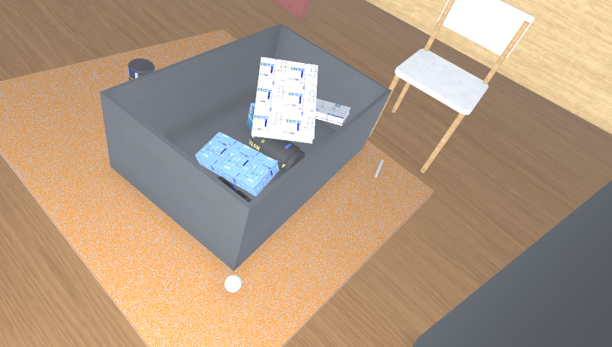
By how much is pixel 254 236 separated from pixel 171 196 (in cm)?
19.8

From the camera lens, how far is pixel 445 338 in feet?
3.652

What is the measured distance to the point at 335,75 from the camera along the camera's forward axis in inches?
45.00

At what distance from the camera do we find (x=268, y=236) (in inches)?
35.54

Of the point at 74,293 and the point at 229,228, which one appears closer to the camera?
the point at 229,228

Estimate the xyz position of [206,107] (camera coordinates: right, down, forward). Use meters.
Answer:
(-0.282, -0.186, 1.092)

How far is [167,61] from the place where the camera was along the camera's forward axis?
4.154 feet

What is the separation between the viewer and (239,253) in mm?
783

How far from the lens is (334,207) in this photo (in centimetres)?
102.7

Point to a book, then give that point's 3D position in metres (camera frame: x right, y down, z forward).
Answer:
(286, 100), at (-0.053, -0.192, 1.024)

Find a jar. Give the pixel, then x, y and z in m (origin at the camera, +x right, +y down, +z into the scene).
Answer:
[278,151], at (-0.072, -0.057, 1.010)

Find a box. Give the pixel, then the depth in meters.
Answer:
(237,163), 0.895 meters

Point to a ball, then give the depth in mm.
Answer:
(232,283), 775 mm

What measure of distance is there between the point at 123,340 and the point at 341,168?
891 millimetres

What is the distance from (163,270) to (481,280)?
5.004 feet

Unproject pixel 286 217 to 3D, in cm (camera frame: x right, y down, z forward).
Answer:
(-4.6, 10.8, 94.0)

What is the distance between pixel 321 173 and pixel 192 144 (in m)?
0.361

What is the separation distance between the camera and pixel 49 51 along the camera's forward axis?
2096 mm

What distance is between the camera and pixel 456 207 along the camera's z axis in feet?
6.879

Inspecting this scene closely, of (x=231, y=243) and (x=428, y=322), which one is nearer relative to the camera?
(x=231, y=243)

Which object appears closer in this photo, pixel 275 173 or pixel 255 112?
pixel 275 173
